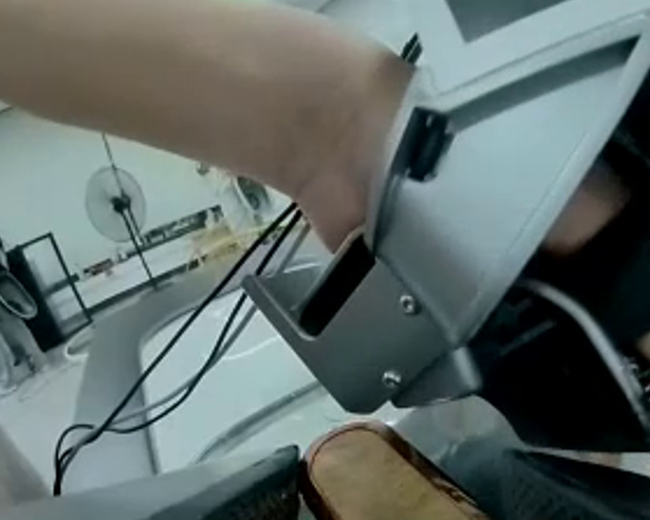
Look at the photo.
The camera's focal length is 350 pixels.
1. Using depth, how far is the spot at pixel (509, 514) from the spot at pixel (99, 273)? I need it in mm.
4833
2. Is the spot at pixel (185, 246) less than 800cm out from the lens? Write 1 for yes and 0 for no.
1
